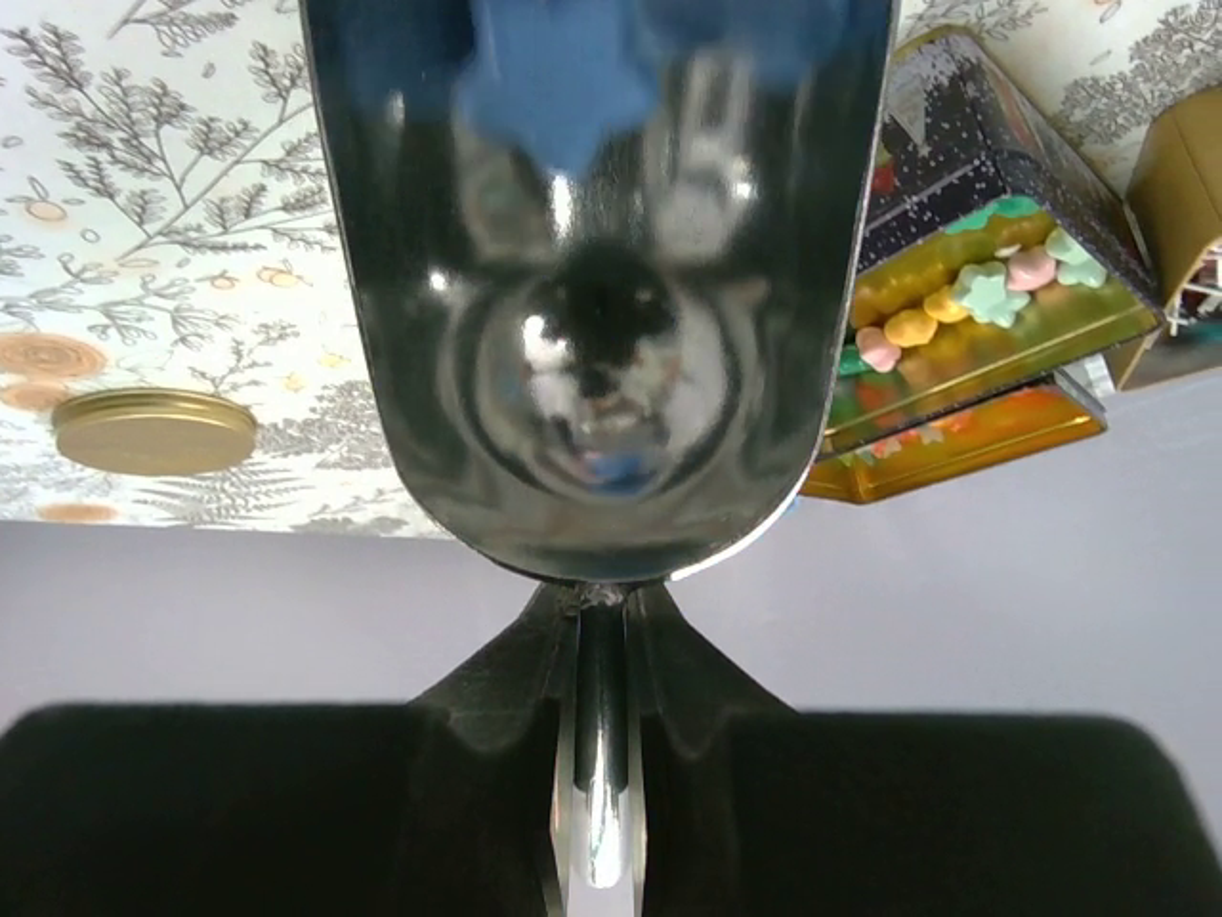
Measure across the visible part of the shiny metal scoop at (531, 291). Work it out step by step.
Physical size ≈ 6.3 cm
Opposite edges: (356, 291), (846, 291)
Size in the image = 846 − 356 = 490 px
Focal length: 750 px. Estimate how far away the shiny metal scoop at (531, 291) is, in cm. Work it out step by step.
Distance = focal length × physical size ÷ size in the image = 750 × 6.3 ÷ 490 = 9.6 cm
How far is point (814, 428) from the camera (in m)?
0.104
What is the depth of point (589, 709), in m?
0.097
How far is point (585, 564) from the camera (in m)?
0.106
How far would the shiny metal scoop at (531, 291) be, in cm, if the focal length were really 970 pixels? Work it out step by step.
Distance = focal length × physical size ÷ size in the image = 970 × 6.3 ÷ 490 = 12.5 cm
